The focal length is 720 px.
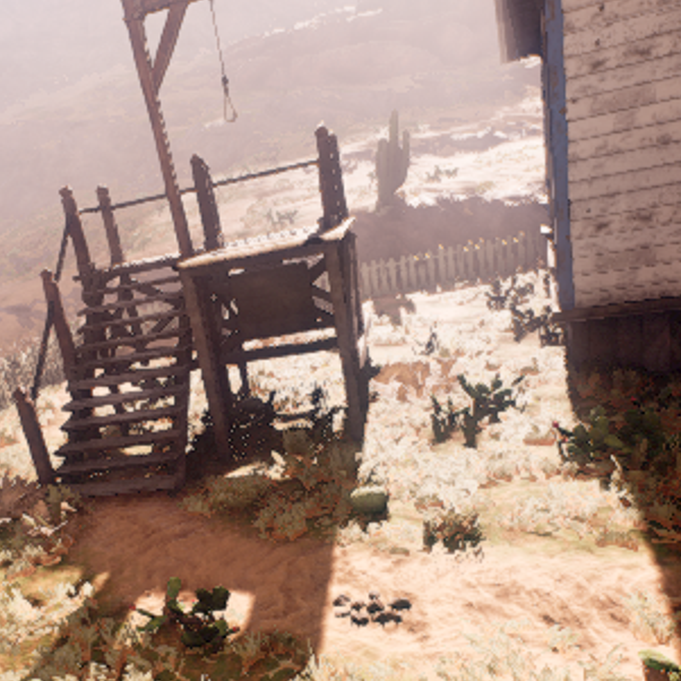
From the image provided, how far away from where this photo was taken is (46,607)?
5.54m

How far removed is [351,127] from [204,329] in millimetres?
31053

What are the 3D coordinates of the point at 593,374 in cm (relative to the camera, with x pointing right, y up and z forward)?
(296, -50, 923)

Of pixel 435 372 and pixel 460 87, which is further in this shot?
pixel 460 87

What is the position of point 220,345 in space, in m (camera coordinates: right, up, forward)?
(-1.72, -0.11, 10.08)

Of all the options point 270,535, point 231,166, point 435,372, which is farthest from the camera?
point 231,166

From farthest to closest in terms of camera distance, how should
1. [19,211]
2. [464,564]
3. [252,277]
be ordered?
[19,211], [252,277], [464,564]

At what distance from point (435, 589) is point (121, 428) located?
6577mm

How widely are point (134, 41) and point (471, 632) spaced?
7252 millimetres

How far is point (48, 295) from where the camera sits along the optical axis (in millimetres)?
8926

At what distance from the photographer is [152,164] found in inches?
1660

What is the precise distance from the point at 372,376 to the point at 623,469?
501 cm

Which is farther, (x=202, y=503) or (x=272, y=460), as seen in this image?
(x=272, y=460)

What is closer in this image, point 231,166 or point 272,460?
point 272,460

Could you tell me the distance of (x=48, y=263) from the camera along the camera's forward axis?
99.2 ft

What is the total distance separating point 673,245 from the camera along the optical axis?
9.12m

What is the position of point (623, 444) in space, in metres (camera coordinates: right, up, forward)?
(2.51, -1.01, 6.91)

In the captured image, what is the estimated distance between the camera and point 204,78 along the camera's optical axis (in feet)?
172

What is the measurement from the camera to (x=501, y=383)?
950 centimetres

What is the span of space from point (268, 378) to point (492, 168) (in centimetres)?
1760

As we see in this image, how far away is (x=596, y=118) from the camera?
9.04m

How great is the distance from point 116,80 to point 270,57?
15.1 meters

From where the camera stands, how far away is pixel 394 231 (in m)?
22.9
